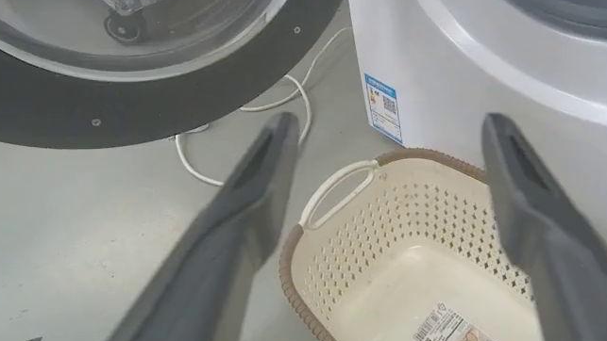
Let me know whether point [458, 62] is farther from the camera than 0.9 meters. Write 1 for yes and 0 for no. 0
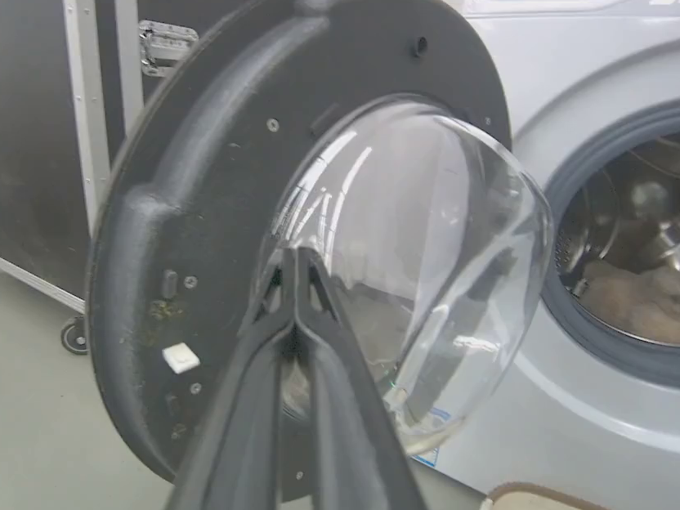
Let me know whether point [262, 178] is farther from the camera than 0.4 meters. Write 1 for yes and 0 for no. 0
